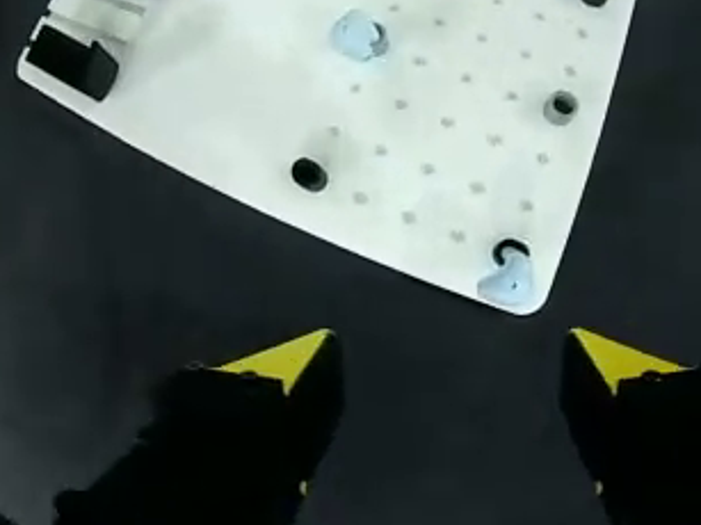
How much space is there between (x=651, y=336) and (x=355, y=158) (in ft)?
0.46

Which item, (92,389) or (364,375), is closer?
(364,375)

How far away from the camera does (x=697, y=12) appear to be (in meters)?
0.16

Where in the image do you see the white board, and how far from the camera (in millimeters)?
(450, 67), 178 millimeters

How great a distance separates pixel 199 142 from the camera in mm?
194

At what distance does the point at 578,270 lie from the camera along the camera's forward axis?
17.4 cm

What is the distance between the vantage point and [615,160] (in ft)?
0.56

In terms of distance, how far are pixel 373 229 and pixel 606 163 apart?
0.10 meters

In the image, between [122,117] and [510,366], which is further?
[122,117]

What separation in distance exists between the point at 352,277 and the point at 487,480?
0.327 feet

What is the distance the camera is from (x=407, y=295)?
0.18 meters

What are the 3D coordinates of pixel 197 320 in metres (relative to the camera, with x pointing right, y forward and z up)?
(-0.066, 0.200, -0.027)

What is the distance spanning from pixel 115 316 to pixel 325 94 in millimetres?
140

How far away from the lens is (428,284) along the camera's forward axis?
7.23 inches

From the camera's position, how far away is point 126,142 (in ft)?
0.67

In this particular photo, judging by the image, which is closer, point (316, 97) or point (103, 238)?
point (316, 97)

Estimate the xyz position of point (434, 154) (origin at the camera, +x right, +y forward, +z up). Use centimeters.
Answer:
(3.2, 17.9, 4.1)

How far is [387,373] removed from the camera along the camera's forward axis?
7.34 inches
